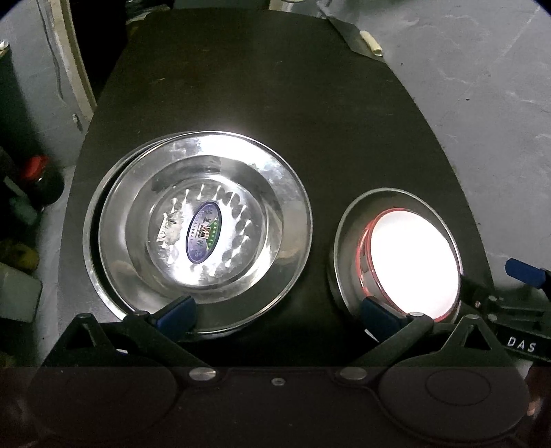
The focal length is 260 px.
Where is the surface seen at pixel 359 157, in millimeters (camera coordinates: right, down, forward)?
(90, -87, 268)

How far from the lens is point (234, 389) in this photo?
5.3cm

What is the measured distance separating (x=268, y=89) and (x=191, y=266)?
235mm

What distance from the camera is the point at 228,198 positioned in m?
0.203

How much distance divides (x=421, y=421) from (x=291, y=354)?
15.1 cm

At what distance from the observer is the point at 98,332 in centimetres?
6.9

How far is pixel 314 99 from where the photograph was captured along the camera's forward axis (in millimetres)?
292

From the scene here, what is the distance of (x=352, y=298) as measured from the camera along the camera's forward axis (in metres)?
0.154

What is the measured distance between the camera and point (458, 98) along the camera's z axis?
10.74 inches

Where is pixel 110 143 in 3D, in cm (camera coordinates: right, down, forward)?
(-17.3, -9.5, 21.1)

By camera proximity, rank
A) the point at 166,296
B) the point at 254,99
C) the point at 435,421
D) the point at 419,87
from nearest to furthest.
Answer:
the point at 435,421
the point at 166,296
the point at 254,99
the point at 419,87

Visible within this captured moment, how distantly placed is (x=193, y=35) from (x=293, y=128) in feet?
0.895

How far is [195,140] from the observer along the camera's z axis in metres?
0.195

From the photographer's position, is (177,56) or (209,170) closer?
(209,170)

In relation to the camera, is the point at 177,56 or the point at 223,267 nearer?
the point at 223,267

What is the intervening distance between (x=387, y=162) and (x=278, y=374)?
0.922 feet

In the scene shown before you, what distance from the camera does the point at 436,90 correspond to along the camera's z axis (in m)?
0.310

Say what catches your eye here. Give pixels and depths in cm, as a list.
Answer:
- steel bowl [348, 220]: 16.9 cm
- black table [261, 103]: 26.9 cm
- oval blue sticker [202, 233]: 19.1 cm
